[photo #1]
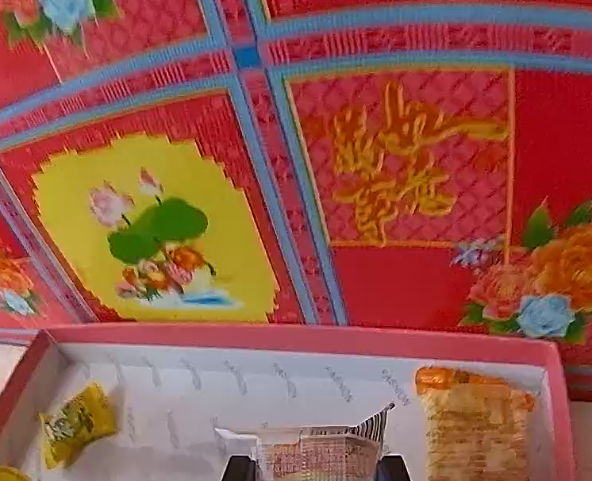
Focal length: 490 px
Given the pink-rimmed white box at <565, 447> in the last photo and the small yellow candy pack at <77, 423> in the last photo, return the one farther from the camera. the small yellow candy pack
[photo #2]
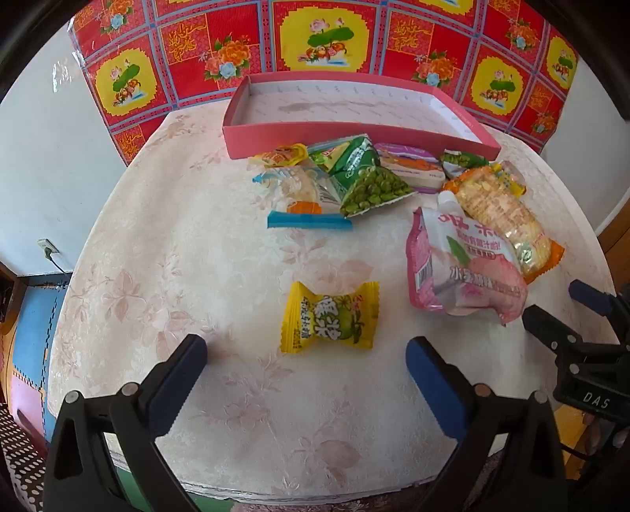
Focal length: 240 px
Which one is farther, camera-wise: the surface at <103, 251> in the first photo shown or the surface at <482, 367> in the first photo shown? the surface at <103, 251> in the first photo shown
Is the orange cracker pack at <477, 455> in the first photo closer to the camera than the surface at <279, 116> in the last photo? yep
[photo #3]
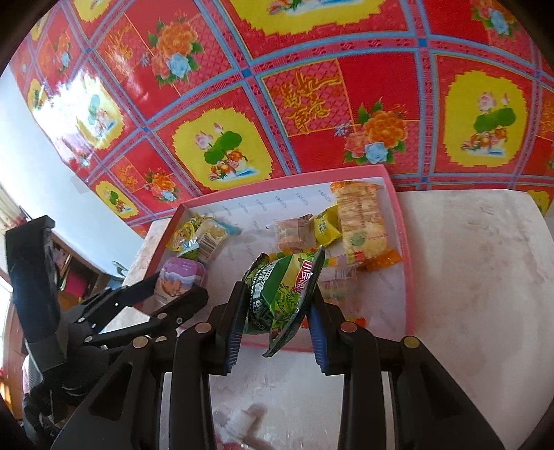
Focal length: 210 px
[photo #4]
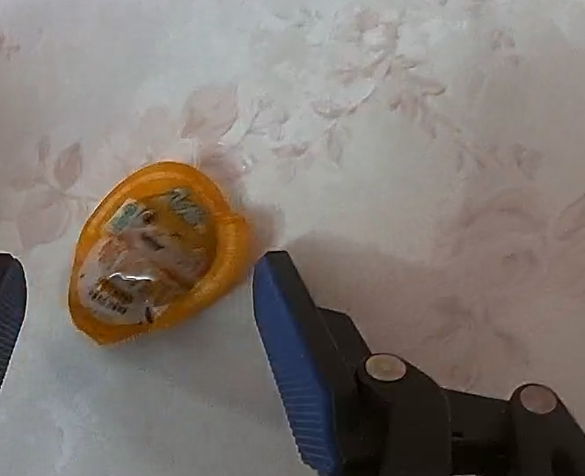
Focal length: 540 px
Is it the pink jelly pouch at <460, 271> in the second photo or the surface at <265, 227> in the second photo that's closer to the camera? the pink jelly pouch at <460, 271> in the second photo
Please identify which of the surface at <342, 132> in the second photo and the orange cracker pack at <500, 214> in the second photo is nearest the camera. the orange cracker pack at <500, 214> in the second photo
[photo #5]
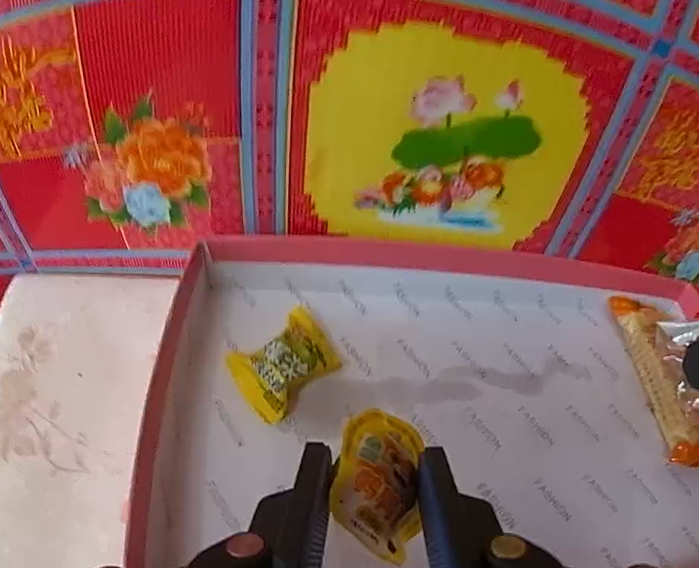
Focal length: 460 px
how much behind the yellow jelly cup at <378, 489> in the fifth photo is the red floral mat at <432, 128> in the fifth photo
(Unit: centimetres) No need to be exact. about 7 cm
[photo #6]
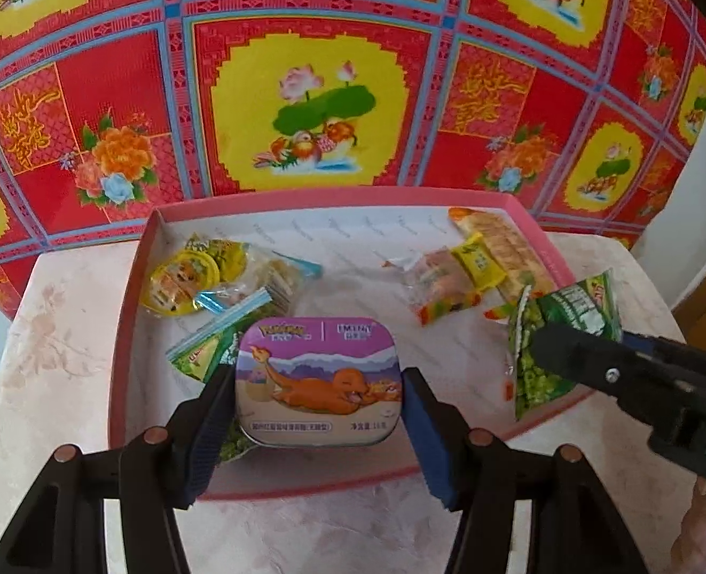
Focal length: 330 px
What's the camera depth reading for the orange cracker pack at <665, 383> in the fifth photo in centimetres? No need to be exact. about 19 cm
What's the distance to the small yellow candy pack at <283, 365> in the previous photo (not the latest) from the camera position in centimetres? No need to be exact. about 17 cm
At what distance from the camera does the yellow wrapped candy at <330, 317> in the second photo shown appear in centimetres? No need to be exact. about 10 cm
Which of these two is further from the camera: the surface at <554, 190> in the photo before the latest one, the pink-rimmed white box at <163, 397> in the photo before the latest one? the surface at <554, 190> in the photo before the latest one
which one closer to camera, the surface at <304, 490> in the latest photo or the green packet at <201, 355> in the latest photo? the surface at <304, 490> in the latest photo
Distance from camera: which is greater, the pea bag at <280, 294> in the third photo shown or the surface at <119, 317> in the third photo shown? the surface at <119, 317> in the third photo shown
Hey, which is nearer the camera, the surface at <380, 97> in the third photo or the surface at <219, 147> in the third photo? the surface at <380, 97> in the third photo
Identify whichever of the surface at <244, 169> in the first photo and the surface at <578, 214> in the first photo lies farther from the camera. the surface at <244, 169> in the first photo
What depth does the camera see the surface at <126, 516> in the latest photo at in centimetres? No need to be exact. about 4 cm
